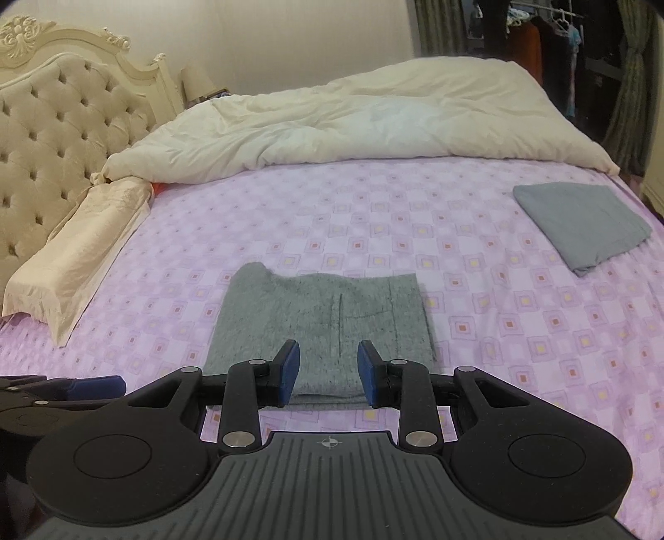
[request] Give me the depth of the cream duvet at (x=365, y=121).
(1) 35.4cm
(2) 76.7cm
(3) 166.0cm
(4) 359.4cm
[reply] 2
[request] Give me the depth of the cream pillow at (x=79, y=258).
(1) 59.9cm
(2) 93.4cm
[reply] 1
[request] How far is point (x=531, y=369) from me, looking through this camera?
(1) 65.4cm
(2) 13.8cm
(3) 30.0cm
(4) 6.3cm
[reply] 3
[request] Estimate depth: point (x=491, y=288).
(1) 24.4cm
(2) 39.7cm
[reply] 2
[request] Give an estimate of the distance between the cream duvet at (x=365, y=121) and the cream pillow at (x=79, y=258).
(1) 14.1cm
(2) 25.5cm
(3) 46.4cm
(4) 84.2cm
[reply] 4
[request] depth of point (x=324, y=359)
(1) 19.2cm
(2) 36.5cm
[reply] 2
[request] depth check: point (x=332, y=284) vs point (x=190, y=213), which is farther
(1) point (x=190, y=213)
(2) point (x=332, y=284)
[reply] 1
